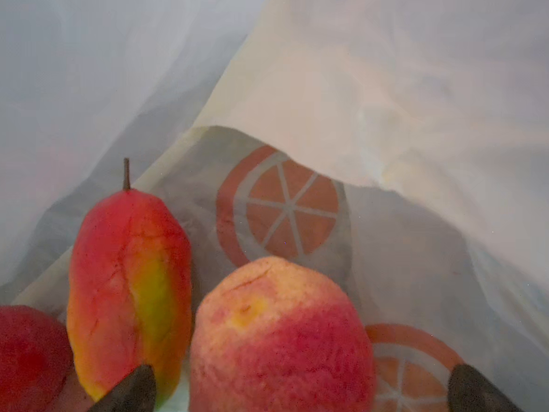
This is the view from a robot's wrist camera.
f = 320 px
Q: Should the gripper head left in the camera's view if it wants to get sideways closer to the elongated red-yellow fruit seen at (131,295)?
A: yes
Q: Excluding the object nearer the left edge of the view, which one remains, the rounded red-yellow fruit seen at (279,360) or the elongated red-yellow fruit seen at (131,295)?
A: the rounded red-yellow fruit
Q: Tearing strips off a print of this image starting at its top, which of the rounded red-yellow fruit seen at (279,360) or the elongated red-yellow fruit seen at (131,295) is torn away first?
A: the elongated red-yellow fruit
